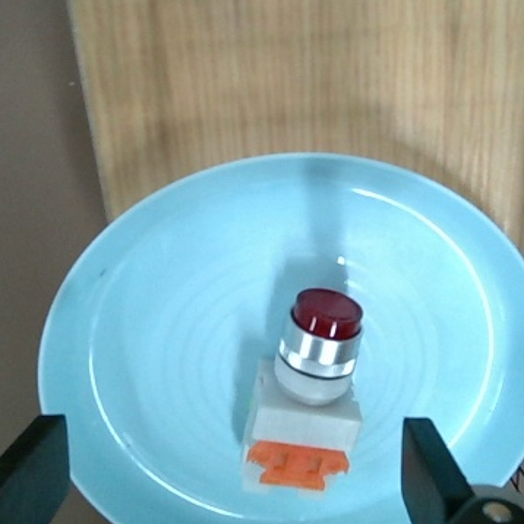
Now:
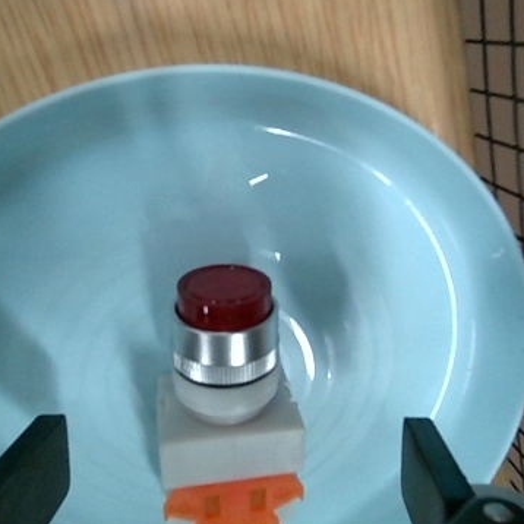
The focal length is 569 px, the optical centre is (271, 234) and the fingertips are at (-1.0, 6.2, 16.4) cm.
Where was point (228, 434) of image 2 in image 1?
[307, 411]
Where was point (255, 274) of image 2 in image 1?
[352, 303]
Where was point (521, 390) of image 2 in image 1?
out of view
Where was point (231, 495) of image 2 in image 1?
[297, 456]
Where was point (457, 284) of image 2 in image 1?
[496, 344]
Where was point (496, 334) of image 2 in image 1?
[518, 388]
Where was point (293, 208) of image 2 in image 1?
[389, 262]
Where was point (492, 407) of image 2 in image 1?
[503, 444]
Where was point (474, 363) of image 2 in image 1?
[496, 406]
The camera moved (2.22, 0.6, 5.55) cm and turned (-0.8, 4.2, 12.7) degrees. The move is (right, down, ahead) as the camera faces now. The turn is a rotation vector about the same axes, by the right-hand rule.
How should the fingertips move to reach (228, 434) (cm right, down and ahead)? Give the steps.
In image 1: (307, 411)
Lens distortion: small
Without the rotation = (307, 411) rotated by (0.8, -4.2, -12.7) degrees = (302, 394)
Parallax in x = 302 - 228 = 74 px
Pixels from centre = 302 - 271 = 31 px
Depth = (focal length * move right - pixels from centre * move ahead) / parallax = (569 * 2.22 - 31 * 5.55) / 74 = (1263.18 - 172.05) / 74 = 1091.13 / 74 = 14.7 cm
Right of the camera = (x - centre x) * depth / focal length = (228 - 271) * 14.7 / 569 = -1.1 cm
Down from the camera = (y - centre y) * depth / focal length = (434 - 234) * 14.7 / 569 = 5.2 cm
Offset = (right, down, depth) - fingertips = (-1.1, 5.2, 14.7) - (-1.0, 6.2, 16.4) = (-0.1, -1.0, -1.7) cm
Between the fingers? maybe
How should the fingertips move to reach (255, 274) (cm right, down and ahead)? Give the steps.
In image 1: (352, 303)
Lens distortion: small
Without the rotation = (352, 303) rotated by (0.8, -4.2, -12.7) degrees = (322, 280)
Parallax in x = 322 - 255 = 67 px
Pixels from centre = 322 - 271 = 51 px
Depth = (focal length * move right - pixels from centre * move ahead) / parallax = (569 * 2.22 - 51 * 5.55) / 67 = (1263.18 - 283.05) / 67 = 980.13 / 67 = 14.6 cm
Right of the camera = (x - centre x) * depth / focal length = (255 - 271) * 14.6 / 569 = -0.4 cm
Down from the camera = (y - centre y) * depth / focal length = (274 - 234) * 14.6 / 569 = 1.0 cm
Offset = (right, down, depth) - fingertips = (-0.4, 1.0, 14.6) - (-1.0, 6.2, 16.4) = (0.6, -5.2, -1.8) cm
Between the fingers? no
